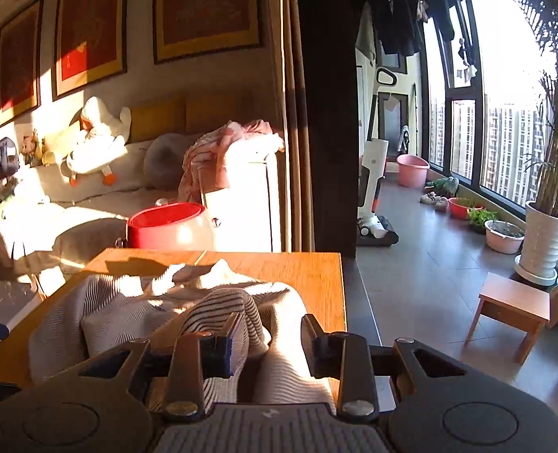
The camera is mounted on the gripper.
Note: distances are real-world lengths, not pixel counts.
* **Distance (pixel <197, 101>, pixel <376, 48>):** 2.58 metres
* **range to pixel <413, 304>:** 1.25 metres
* **pixel <91, 174> depth:** 1.60 metres
* **pixel <282, 120> camera distance:** 1.08 metres
* **pixel <308, 221> depth (from camera):** 1.23 metres
